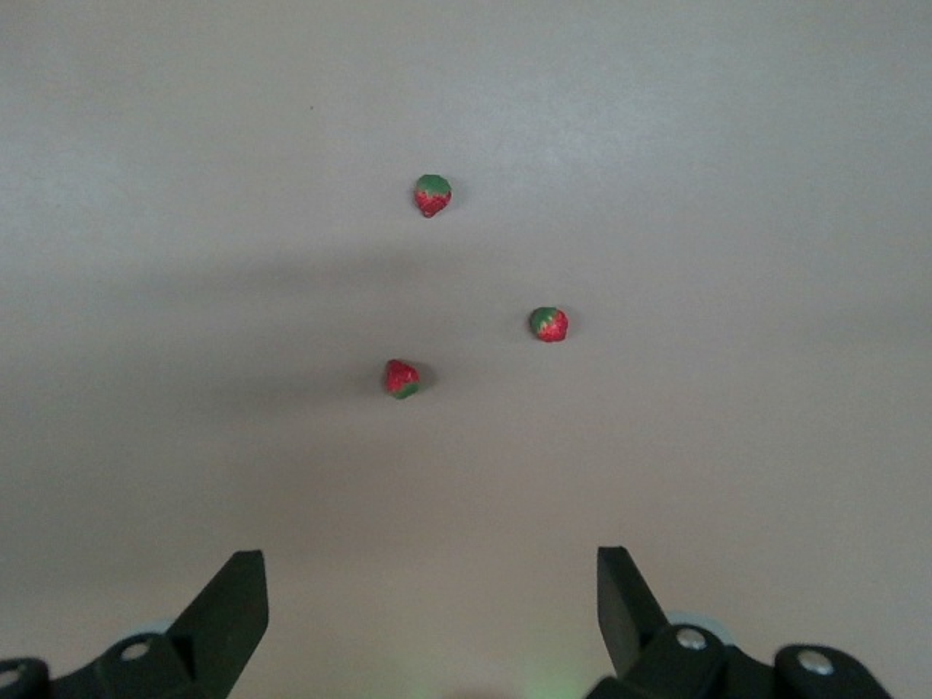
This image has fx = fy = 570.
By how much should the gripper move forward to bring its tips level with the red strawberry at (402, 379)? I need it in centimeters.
36.9cm
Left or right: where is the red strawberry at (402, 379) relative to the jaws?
left
